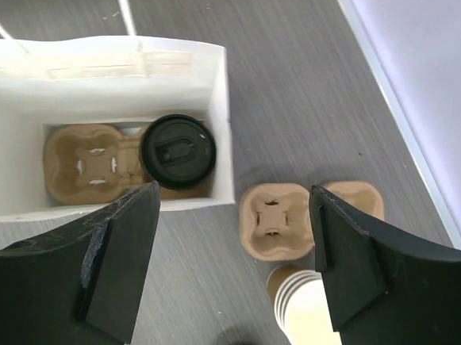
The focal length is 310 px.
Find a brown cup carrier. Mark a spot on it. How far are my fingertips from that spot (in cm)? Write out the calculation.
Where the fingertips would meet: pixel (233, 191), depth ≈ 14.9 cm
Brown cup carrier: pixel (275, 230), depth ≈ 46.5 cm
Forward = object depth − fingertip depth = 46.5 − 14.9 = 31.6 cm
Right of the fingertips ≈ 5.7 cm
Down from the fingertips ≈ 9.6 cm
Total distance = √(forward² + right² + down²) = √(31.6² + 5.7² + 9.6²) = 33.5 cm
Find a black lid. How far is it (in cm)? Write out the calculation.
Pixel: (177, 150)
Opposite edges: (151, 124), (204, 178)
Apparent size = √((204 − 151)² + (178 − 124)²) = 76 px
Physical size ≈ 8.6 cm
Depth = focal length × physical size ÷ apparent size = 310 × 8.6 ÷ 76 = 35.1 cm
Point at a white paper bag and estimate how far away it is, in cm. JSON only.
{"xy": [43, 86], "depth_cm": 27.1}
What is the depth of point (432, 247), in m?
0.076
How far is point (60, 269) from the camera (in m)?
0.067
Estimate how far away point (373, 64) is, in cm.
55.6
